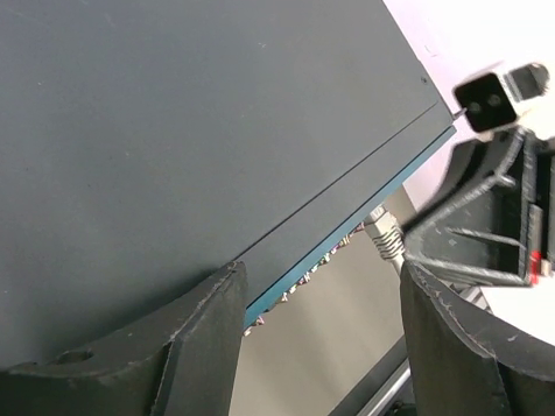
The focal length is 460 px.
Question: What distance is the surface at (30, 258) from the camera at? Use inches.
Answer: 5.0 inches.

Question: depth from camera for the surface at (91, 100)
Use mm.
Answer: The depth is 148 millimeters.

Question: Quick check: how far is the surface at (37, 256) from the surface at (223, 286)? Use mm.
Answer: Roughly 52 millimeters in a straight line.

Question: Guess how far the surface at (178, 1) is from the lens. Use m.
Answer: Approximately 0.177 meters.

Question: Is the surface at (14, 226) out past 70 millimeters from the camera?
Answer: yes

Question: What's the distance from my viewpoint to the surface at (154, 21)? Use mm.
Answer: Somewhere near 169 millimeters.

